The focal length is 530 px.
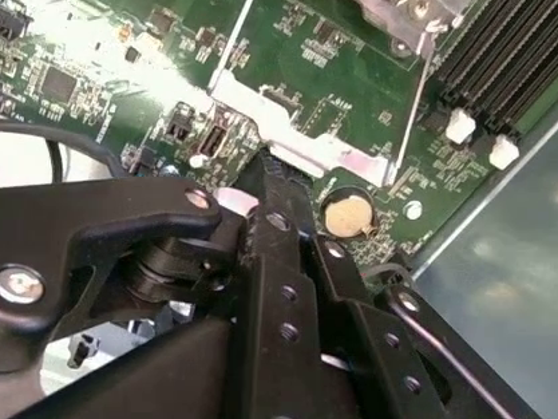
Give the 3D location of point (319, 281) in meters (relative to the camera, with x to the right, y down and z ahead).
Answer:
(0.009, 0.016, 0.120)

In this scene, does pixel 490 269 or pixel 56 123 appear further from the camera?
pixel 490 269

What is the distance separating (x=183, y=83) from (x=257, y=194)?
0.225ft

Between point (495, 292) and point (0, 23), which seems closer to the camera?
point (0, 23)

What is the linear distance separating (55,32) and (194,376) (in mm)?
151

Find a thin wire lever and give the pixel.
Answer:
(240,16)

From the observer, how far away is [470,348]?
0.114 meters

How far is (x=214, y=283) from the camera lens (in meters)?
0.115

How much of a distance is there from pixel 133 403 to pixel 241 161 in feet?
0.501

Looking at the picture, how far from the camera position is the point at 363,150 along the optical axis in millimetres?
210

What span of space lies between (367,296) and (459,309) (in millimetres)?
136

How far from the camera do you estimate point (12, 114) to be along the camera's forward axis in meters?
0.193

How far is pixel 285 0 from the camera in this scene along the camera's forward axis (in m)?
0.179

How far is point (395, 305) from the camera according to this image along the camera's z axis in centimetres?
11.8

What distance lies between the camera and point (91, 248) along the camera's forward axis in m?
0.087

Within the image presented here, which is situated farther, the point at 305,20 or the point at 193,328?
the point at 305,20

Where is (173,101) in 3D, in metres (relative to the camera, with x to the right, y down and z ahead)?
(-0.039, -0.040, 0.195)

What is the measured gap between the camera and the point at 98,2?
0.572 feet
